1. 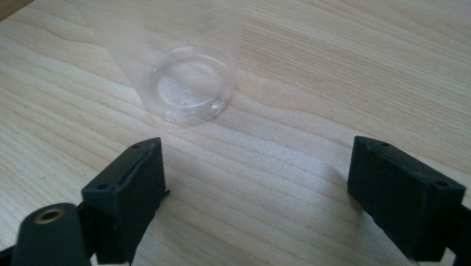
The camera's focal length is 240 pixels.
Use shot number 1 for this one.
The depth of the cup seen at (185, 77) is 12 cm.
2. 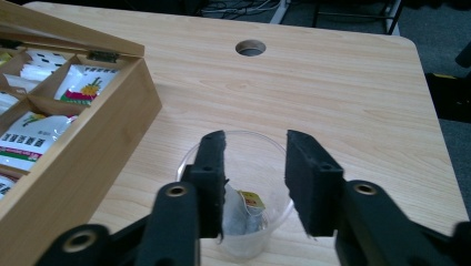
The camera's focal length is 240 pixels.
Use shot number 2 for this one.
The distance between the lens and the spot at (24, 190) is 16 cm.
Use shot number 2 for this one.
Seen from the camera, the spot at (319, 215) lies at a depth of 8 cm.
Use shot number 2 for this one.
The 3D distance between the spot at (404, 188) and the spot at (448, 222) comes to 4 cm.
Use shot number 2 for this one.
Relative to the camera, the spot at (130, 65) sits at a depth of 25 cm.
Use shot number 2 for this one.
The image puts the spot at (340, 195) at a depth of 7 cm.
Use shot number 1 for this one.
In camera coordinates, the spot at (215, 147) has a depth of 11 cm.
